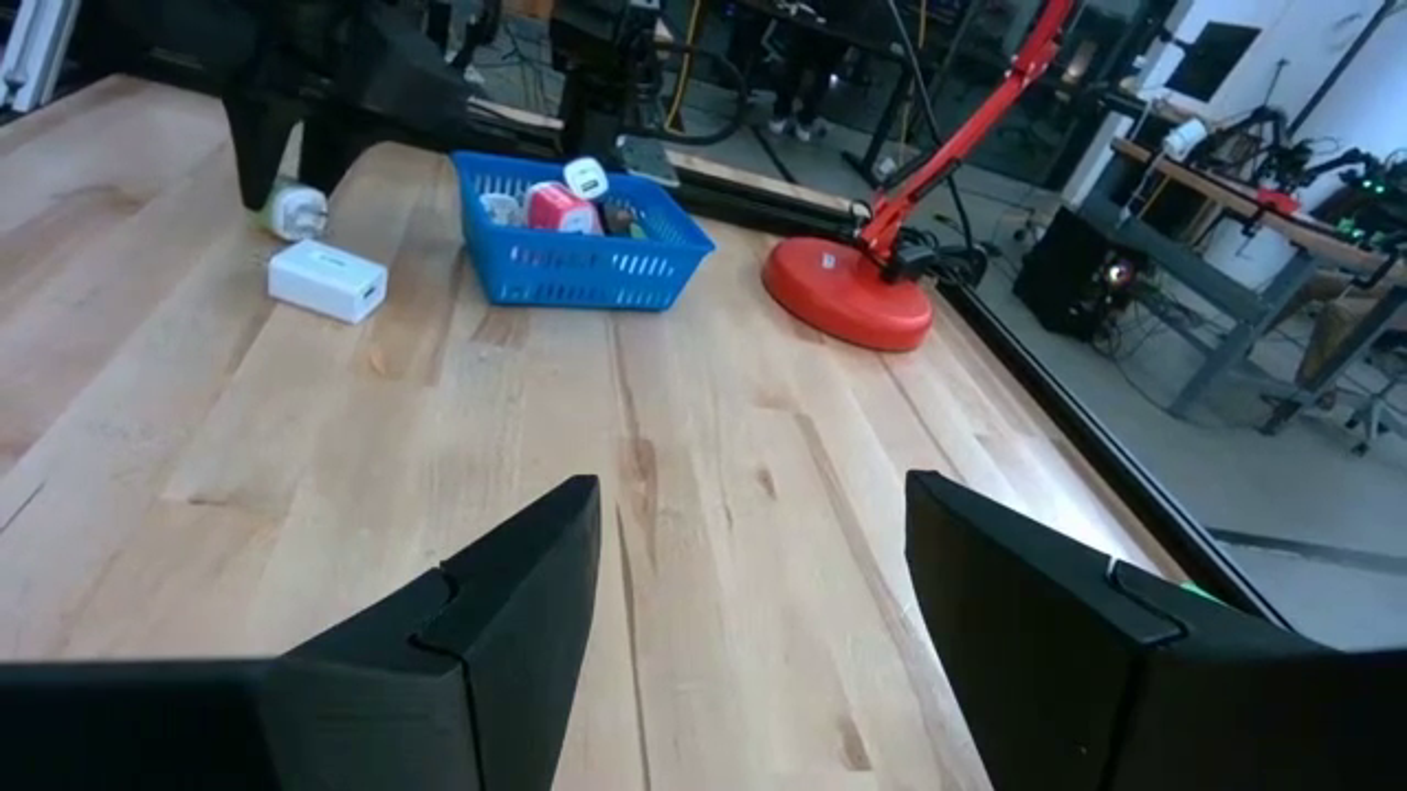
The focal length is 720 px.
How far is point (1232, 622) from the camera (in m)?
0.062
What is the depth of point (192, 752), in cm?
3.6
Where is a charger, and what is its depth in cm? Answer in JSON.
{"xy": [324, 277], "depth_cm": 36.8}
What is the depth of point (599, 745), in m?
0.240
